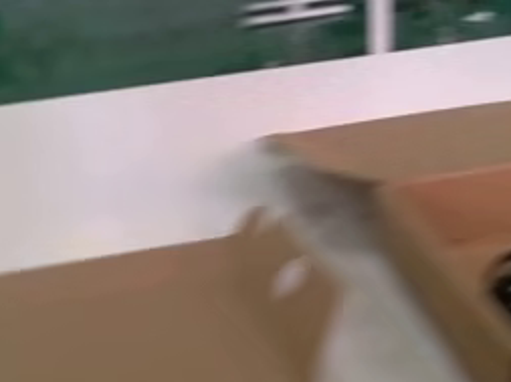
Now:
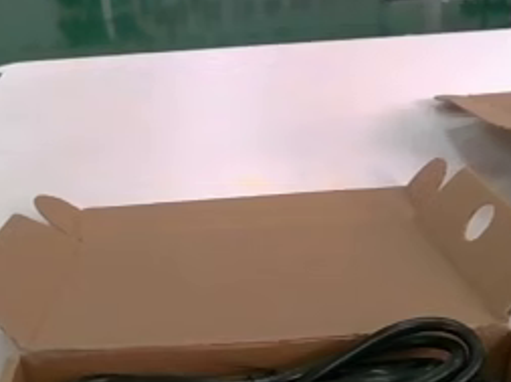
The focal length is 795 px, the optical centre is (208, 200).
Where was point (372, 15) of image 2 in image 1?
[239, 44]
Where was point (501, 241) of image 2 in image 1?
[305, 298]
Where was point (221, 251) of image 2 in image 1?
[29, 331]
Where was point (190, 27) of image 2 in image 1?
[59, 68]
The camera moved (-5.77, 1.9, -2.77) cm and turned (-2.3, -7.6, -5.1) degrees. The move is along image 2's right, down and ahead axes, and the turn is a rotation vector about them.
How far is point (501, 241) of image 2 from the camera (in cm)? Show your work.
Match in image 1: (305, 298)
Lens distortion: small
Without the rotation = (305, 298) rotated by (2.3, 7.6, 5.1) degrees = (406, 281)
Disparity in x = 406 − 501 = -95 px
Pixels from centre = 406 − 208 = 198 px
Depth = (focal length × move right − pixels from centre × move ahead) / disparity = (795 × (-5.77) − 198 × (-2.77)) / (-95) = (-4587.15 − (-548.46)) / (-95) = -4038.69 / (-95) = 42.5 cm
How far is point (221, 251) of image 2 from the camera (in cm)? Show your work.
Match in image 1: (29, 331)
Lens distortion: small
Without the rotation = (29, 331) rotated by (2.3, 7.6, 5.1) degrees = (129, 285)
Disparity in x = 129 − 221 = -92 px
Pixels from centre = 129 − 208 = -79 px
Depth = (focal length × move right − pixels from centre × move ahead) / disparity = (795 × (-5.77) − (-79) × (-2.77)) / (-92) = (-4587.15 − 218.83) / (-92) = -4805.98 / (-92) = 52.2 cm
